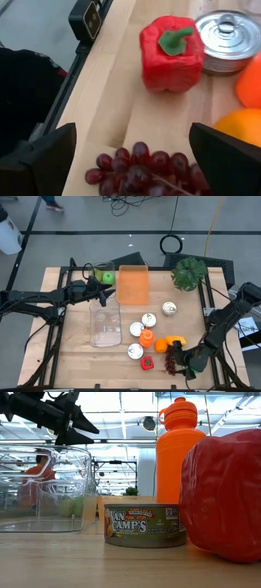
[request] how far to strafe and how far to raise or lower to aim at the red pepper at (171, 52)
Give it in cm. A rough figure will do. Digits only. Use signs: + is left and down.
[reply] -4, -4
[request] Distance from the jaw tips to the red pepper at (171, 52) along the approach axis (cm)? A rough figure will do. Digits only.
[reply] 7
